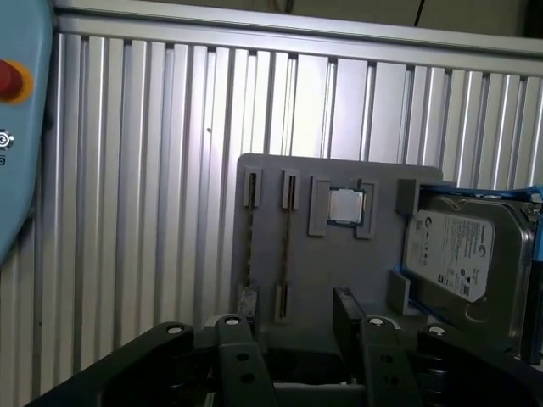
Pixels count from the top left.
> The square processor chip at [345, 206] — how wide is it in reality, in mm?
approximately 32 millimeters
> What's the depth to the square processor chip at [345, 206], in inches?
approximately 12.8 inches
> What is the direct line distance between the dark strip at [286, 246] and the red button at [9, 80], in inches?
approximately 10.8 inches
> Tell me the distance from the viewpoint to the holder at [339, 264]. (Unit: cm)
approximately 33.7 centimeters
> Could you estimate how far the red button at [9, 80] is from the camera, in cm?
approximately 26.9 centimeters
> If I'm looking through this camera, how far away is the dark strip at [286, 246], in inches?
approximately 13.0 inches
